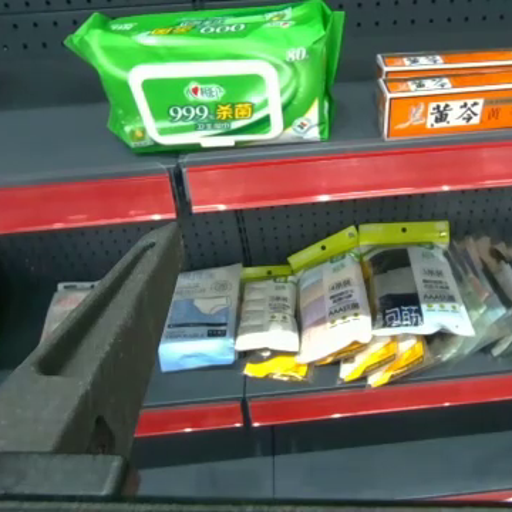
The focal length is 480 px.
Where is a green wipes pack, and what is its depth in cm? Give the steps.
Pixel: (209, 76)
Edges: (102, 84), (335, 70)
Size in the image = √((335 − 102)² + (84 − 70)²) = 233 px
Physical size ≈ 18.4 cm
Distance from the camera = focal length × physical size ÷ size in the image = 480 × 18.4 ÷ 233 = 37.9 cm
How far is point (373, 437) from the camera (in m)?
1.057
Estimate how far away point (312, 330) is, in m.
0.737
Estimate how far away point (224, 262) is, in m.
0.878
